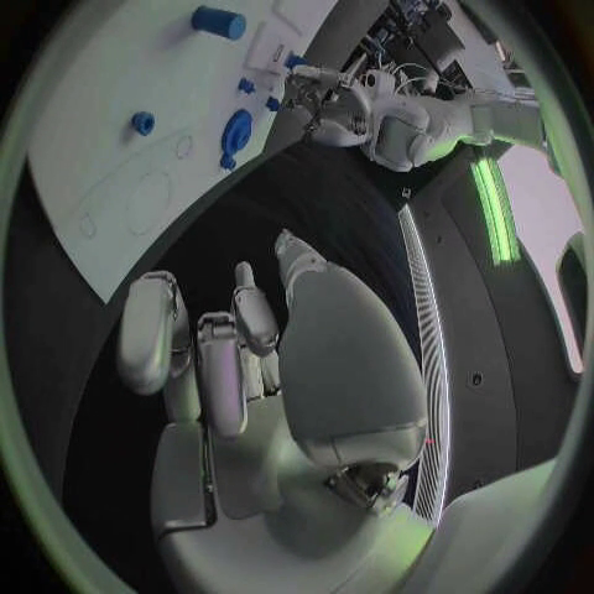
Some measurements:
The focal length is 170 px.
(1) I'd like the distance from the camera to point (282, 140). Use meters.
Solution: 0.43 metres
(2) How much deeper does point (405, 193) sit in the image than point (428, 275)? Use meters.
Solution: 0.74 metres
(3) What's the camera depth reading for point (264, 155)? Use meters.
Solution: 0.39 metres
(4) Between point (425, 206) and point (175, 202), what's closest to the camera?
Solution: Point (175, 202)
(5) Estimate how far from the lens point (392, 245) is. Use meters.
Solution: 1.72 metres
